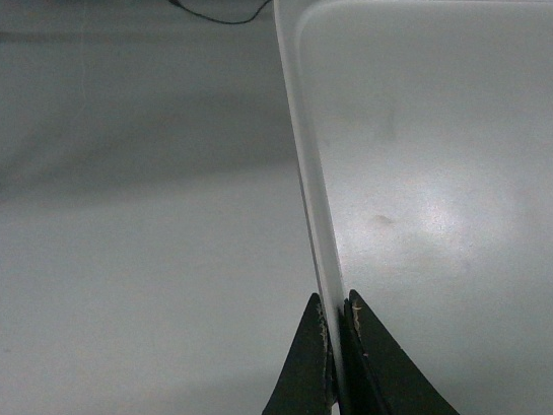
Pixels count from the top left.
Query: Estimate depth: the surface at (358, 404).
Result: 7.8 centimetres
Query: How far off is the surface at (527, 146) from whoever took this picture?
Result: 12.6 centimetres
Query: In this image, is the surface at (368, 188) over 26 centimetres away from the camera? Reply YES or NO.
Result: NO
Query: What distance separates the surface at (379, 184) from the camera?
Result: 11.6 centimetres
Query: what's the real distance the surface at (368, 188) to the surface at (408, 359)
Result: 5.4 centimetres
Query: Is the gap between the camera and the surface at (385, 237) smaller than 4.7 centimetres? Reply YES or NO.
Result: NO
